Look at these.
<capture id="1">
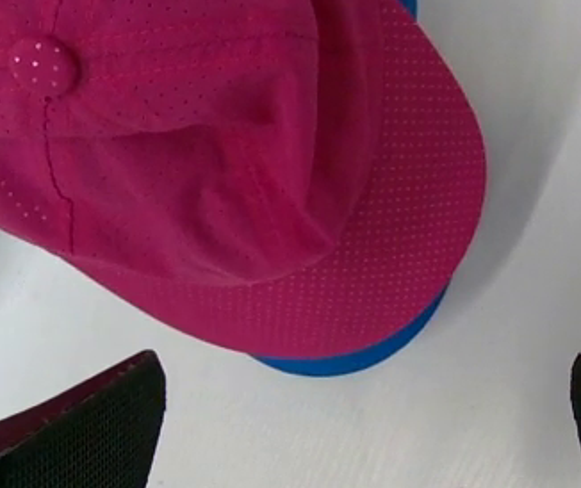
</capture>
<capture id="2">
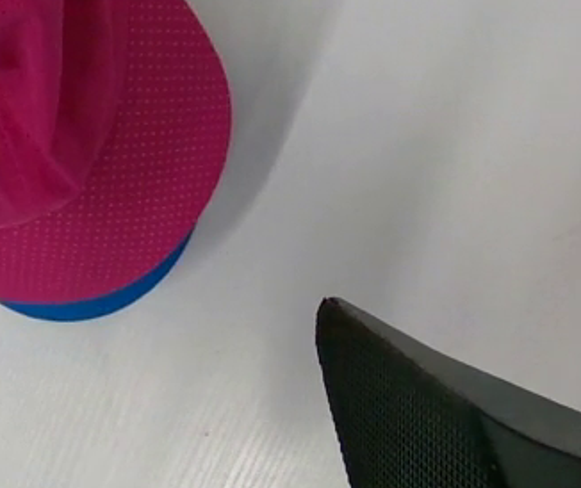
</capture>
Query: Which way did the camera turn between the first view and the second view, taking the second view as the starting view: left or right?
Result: left
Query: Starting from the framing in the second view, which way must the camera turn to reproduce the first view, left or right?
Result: left
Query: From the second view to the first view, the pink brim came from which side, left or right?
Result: left
